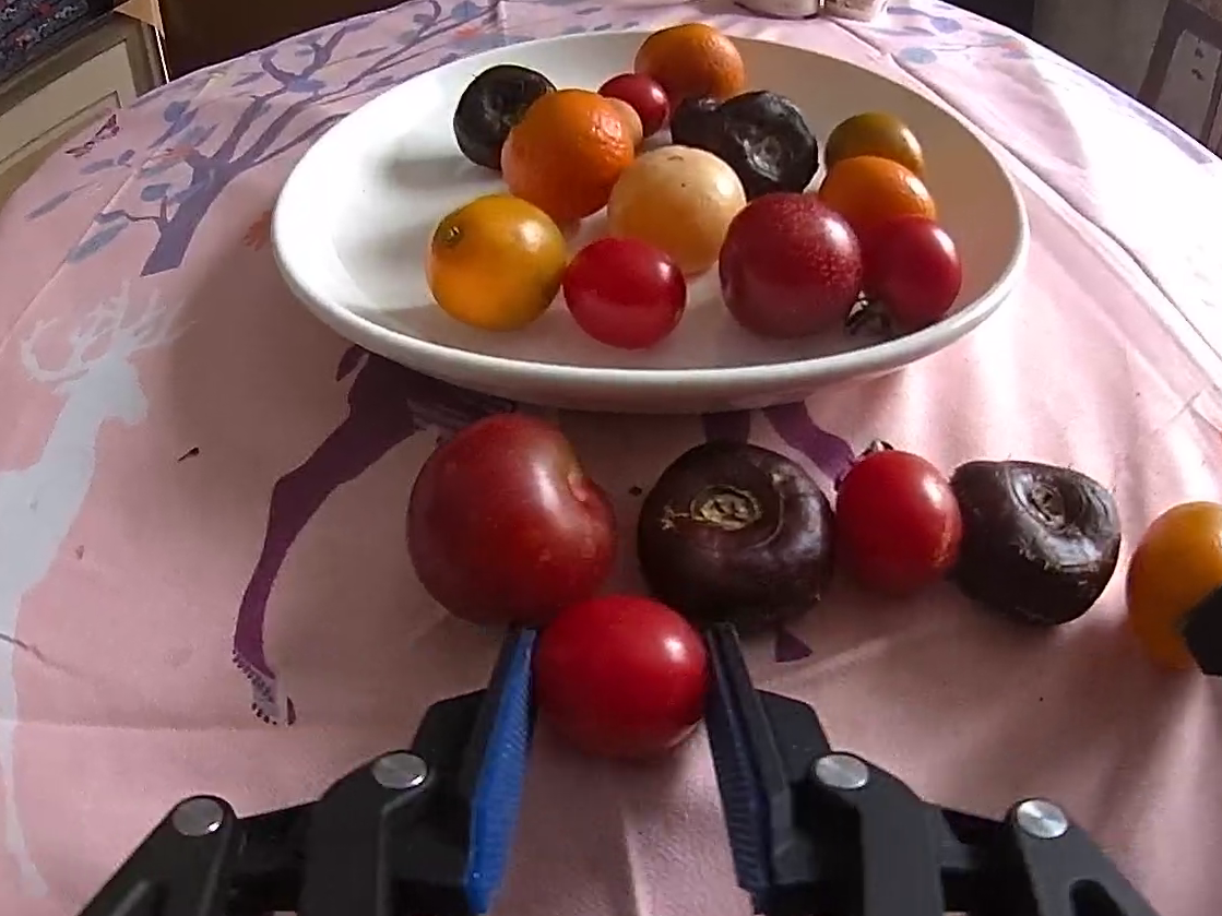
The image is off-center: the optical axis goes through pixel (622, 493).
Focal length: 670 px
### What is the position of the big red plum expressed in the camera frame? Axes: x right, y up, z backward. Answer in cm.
[-1.8, -0.6, -11.5]

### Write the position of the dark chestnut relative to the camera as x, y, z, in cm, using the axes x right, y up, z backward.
[2.2, -1.0, -12.9]

